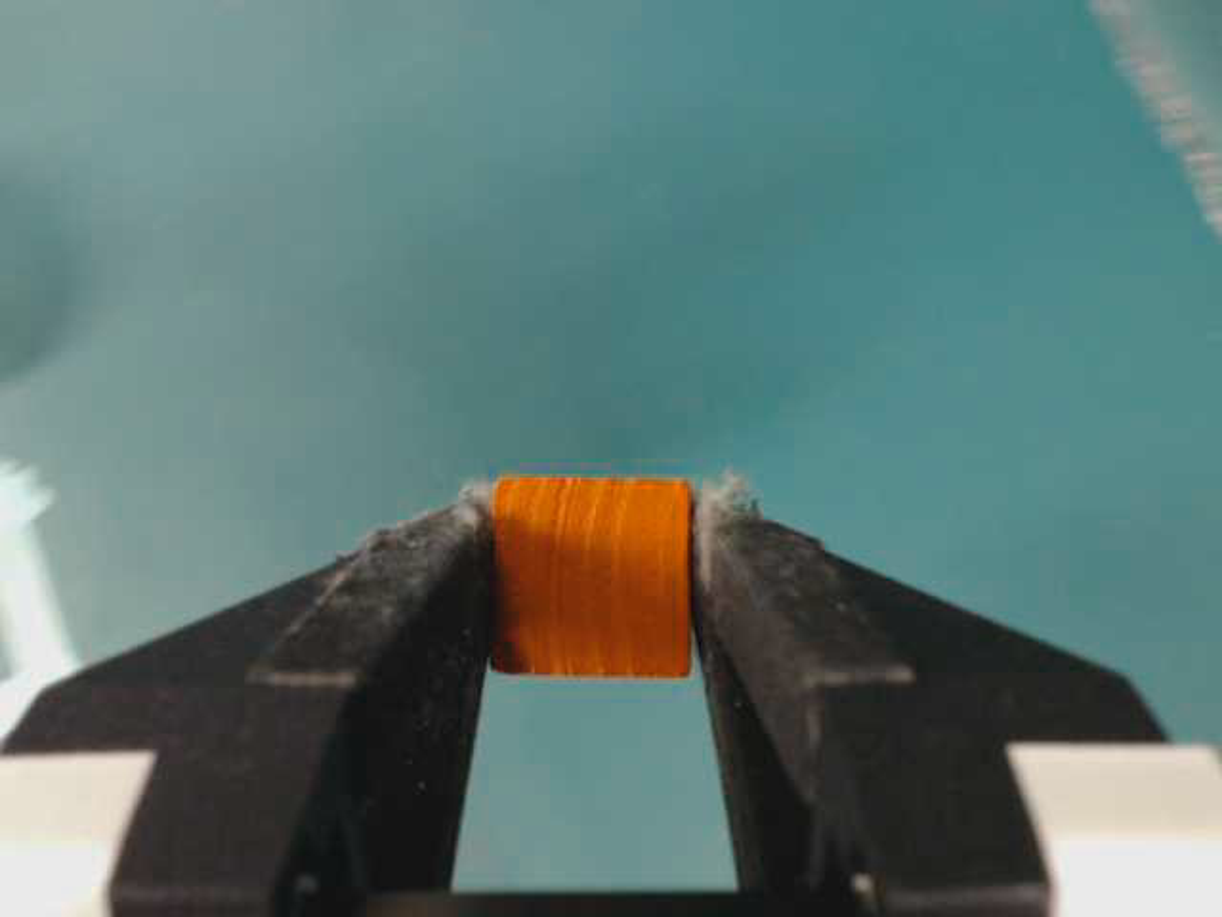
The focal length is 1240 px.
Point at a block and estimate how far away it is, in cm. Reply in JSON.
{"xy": [590, 577], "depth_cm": 13.8}
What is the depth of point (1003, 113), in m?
0.31
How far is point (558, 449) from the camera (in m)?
0.30
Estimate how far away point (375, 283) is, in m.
0.31
